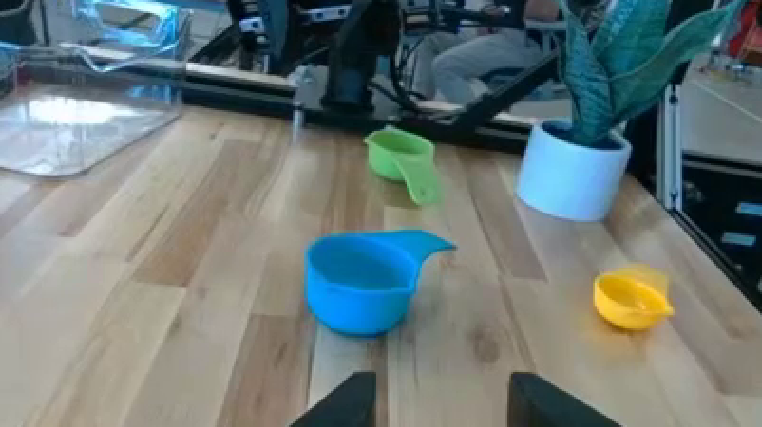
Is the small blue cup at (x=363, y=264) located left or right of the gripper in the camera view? Left
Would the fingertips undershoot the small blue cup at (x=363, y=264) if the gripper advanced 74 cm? No
